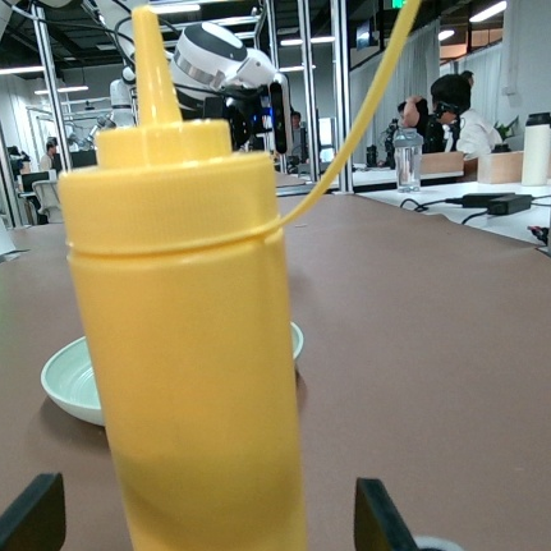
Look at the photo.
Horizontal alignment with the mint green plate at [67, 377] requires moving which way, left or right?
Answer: left
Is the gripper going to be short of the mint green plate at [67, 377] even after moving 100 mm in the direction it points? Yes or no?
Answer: yes
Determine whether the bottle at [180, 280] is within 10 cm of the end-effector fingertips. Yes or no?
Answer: yes
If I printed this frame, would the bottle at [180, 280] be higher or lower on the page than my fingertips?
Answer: higher
